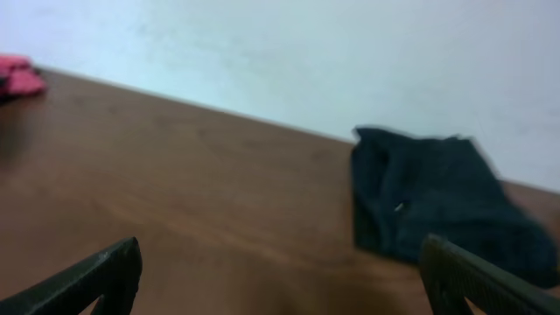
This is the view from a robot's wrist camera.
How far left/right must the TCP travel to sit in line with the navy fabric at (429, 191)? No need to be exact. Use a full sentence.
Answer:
Centering the tool tip on the navy fabric at (429, 191) calls for a sideways translation of 23 cm to the right.
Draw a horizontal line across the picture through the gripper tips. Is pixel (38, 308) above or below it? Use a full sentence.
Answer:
In the picture, pixel (38, 308) is below the gripper tips.
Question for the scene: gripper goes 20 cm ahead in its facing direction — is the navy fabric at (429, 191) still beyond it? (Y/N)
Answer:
Y.
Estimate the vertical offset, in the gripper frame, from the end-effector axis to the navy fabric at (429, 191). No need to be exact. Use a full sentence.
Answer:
In the end effector's frame, the vertical correction needed to align with the navy fabric at (429, 191) is 16 cm down.
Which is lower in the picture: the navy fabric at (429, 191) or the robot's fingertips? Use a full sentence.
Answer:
In the picture, the robot's fingertips appear lower than the navy fabric at (429, 191).
